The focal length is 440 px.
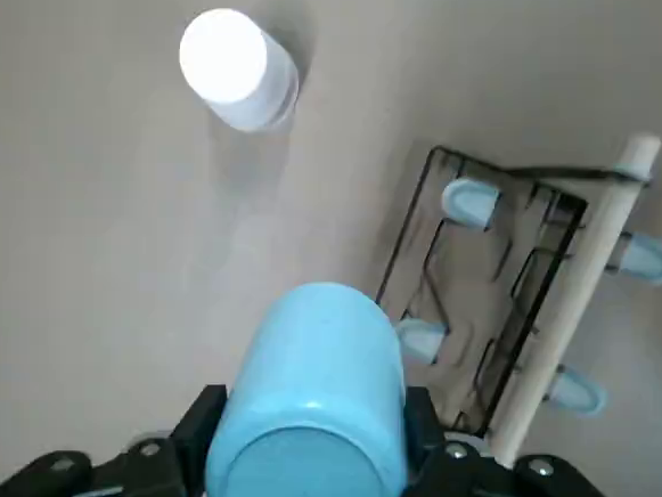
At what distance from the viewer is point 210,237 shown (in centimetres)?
38.3

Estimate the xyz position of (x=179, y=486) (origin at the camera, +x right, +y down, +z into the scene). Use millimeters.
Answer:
(-30, 47, 86)

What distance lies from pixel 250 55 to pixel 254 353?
21.2 centimetres

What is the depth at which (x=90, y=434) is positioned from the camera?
41.3 cm

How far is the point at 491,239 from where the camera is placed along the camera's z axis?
1.204ft

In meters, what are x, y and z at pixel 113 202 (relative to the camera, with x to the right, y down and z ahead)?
(-0.187, -0.040, 0.384)

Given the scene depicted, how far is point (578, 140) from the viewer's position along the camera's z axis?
353 millimetres

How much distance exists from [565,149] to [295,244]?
0.235m

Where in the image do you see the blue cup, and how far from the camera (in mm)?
(308, 404), 111 mm

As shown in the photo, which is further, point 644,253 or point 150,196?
point 150,196

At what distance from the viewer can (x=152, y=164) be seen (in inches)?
14.90

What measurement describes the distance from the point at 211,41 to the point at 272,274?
0.185 meters

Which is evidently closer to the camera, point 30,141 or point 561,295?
point 561,295

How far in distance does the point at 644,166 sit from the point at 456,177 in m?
0.182

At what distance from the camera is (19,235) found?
0.393 m

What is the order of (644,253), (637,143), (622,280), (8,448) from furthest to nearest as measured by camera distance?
1. (8,448)
2. (622,280)
3. (644,253)
4. (637,143)

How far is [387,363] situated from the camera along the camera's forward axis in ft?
0.479

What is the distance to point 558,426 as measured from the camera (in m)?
0.381
